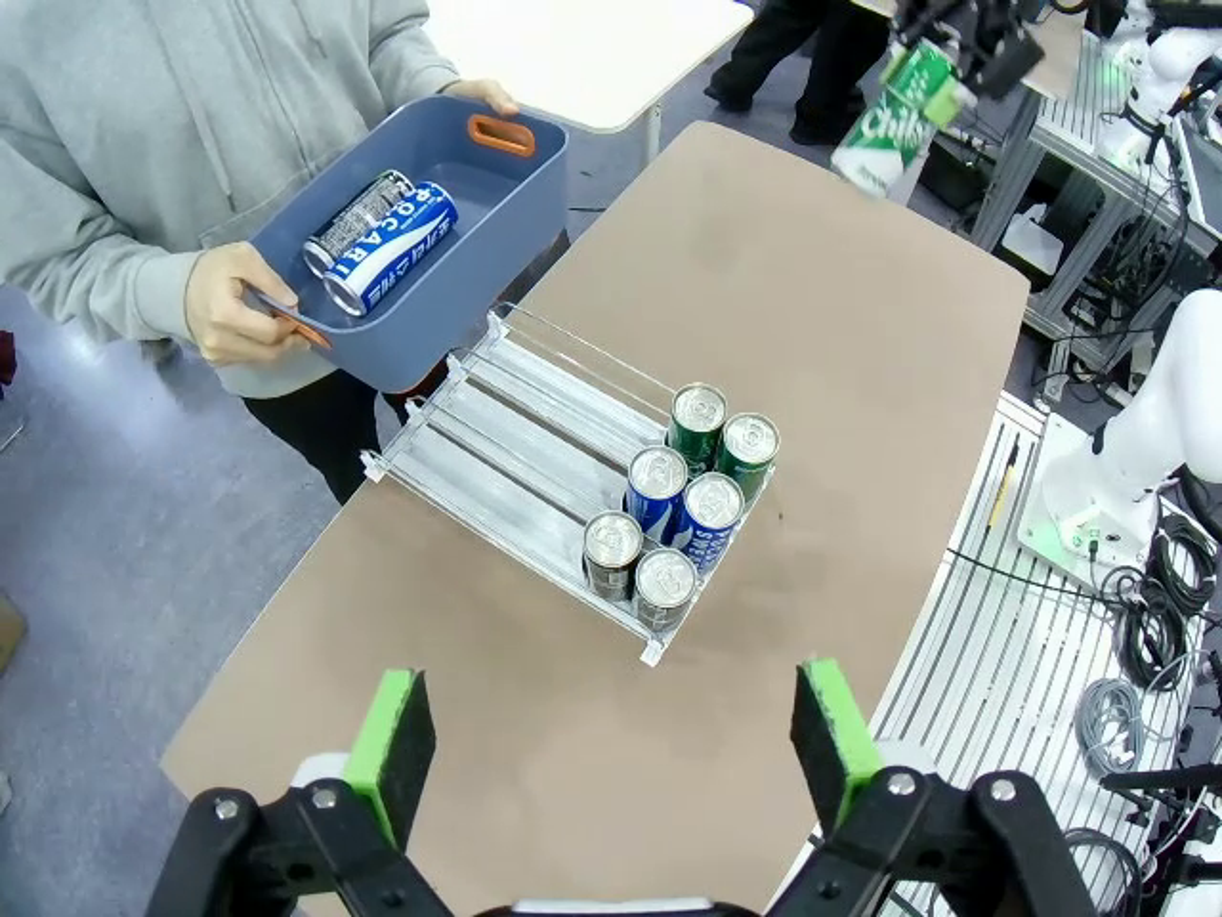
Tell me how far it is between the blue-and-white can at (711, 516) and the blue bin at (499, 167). Looks like 0.403 meters.
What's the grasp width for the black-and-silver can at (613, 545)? Close to 0.047 meters.
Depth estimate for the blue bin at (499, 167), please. Approximately 0.645 meters.
